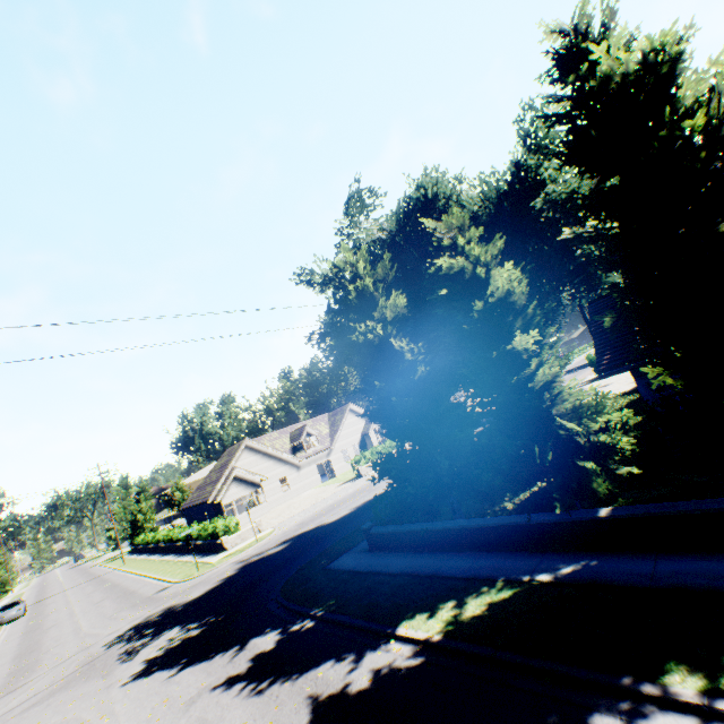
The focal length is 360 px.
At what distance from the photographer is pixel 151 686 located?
10062mm

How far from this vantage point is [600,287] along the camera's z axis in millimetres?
17281

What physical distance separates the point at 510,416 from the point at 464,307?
10.2 ft

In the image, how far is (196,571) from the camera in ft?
71.7

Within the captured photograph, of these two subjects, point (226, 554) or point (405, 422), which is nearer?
point (405, 422)

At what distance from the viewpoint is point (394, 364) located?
42.3 feet

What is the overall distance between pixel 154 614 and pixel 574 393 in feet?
65.8

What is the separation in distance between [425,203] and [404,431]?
29.7 feet

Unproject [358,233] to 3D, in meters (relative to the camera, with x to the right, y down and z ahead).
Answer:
(-0.19, -6.06, 17.08)

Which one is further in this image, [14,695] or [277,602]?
[14,695]

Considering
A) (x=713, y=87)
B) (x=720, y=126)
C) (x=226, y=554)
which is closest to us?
(x=720, y=126)

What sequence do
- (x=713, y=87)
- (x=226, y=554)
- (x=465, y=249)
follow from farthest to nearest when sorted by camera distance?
(x=226, y=554), (x=465, y=249), (x=713, y=87)

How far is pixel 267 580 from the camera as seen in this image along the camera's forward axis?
14883mm

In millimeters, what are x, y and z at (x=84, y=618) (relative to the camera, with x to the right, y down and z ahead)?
(-17106, 15782, 22297)

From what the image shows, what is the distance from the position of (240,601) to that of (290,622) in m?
4.54

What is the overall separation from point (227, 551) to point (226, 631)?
13934 mm

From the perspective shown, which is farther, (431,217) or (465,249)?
(431,217)

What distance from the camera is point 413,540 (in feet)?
38.7

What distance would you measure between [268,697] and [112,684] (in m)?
7.41

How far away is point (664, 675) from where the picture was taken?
458 cm

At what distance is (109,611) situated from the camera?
2136 centimetres

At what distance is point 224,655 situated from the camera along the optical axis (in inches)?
399

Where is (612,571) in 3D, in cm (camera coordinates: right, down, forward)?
(477, 399, 689)
